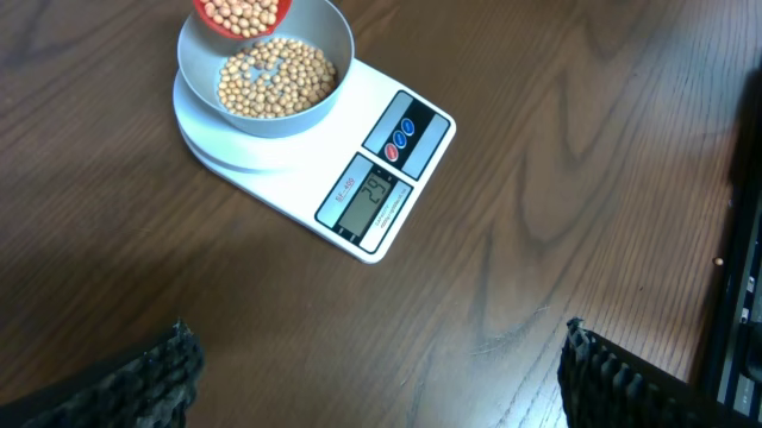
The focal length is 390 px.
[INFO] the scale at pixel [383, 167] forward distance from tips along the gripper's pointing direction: 235 millimetres.
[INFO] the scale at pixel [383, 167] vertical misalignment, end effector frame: Down: 34 millimetres.
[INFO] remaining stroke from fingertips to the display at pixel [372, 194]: 217 millimetres.
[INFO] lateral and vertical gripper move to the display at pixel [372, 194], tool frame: Left: 10 millimetres, down: 51 millimetres.
